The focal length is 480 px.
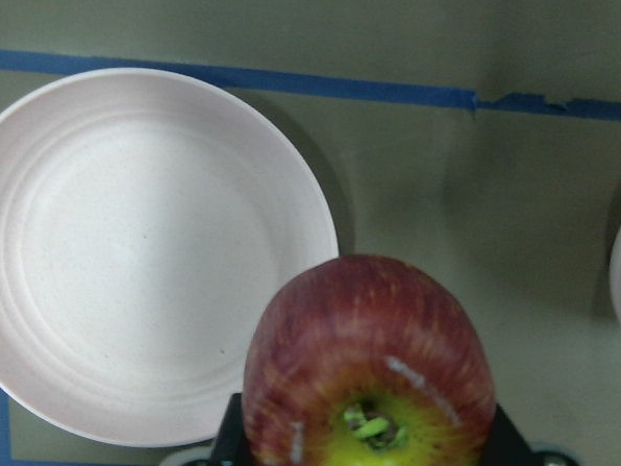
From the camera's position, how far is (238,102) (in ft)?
0.76

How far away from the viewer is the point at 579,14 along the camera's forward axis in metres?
0.25

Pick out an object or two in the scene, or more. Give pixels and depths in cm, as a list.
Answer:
- plate [121, 261]: 27.0 cm
- apple [370, 370]: 11.5 cm

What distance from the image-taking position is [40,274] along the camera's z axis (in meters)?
0.27

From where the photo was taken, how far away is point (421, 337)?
118mm

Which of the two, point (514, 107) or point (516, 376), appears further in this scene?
point (516, 376)

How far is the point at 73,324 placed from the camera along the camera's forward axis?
10.88 inches

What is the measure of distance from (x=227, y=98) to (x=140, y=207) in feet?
0.26

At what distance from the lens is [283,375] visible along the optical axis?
0.386ft

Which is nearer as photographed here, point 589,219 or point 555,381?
point 589,219

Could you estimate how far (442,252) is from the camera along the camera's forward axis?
10.91 inches

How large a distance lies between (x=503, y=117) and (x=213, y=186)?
163mm

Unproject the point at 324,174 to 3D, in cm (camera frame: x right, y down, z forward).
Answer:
(0.8, -3.2, 26.6)

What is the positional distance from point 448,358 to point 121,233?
0.672ft

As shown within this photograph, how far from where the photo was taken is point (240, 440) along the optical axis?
127 millimetres

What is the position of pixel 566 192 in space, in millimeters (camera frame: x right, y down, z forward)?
(146, -23, 272)

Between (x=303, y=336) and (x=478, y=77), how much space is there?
0.650ft

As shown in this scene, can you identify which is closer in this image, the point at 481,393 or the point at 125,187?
the point at 481,393
